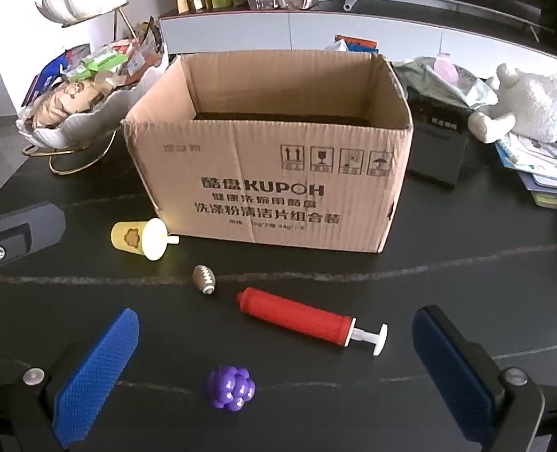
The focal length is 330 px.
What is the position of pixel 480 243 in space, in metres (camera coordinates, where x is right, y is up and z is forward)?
(0.228, -0.022, 0.319)

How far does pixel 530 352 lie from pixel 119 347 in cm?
33.4

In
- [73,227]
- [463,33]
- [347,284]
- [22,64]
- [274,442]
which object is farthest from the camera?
[22,64]

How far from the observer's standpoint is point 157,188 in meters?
0.294

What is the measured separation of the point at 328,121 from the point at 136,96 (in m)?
0.259

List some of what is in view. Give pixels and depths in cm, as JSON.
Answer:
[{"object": "black box", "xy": [436, 148], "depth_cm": 38.3}, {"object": "purple grape toy", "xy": [231, 387], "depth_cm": 22.3}, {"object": "yellow popsicle toy", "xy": [138, 236], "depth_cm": 31.4}, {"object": "white plush toy", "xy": [546, 111], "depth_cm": 33.5}, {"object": "red hand pump", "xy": [300, 322], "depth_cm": 26.5}, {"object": "open cardboard box", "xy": [269, 170], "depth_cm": 25.4}]

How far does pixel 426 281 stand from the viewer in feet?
0.975

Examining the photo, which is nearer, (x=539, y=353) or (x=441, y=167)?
(x=539, y=353)

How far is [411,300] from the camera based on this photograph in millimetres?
287

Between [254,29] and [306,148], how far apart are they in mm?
1305

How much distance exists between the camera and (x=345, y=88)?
325 mm

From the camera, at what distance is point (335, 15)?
1.115 metres

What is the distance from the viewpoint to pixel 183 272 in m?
0.326

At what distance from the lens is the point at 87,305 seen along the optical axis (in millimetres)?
302

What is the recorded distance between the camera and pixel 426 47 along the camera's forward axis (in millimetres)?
1103

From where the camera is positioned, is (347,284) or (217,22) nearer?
(347,284)

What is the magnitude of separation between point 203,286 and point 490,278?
291 mm

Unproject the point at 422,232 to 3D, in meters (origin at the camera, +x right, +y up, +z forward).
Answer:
(0.158, -0.009, 0.336)
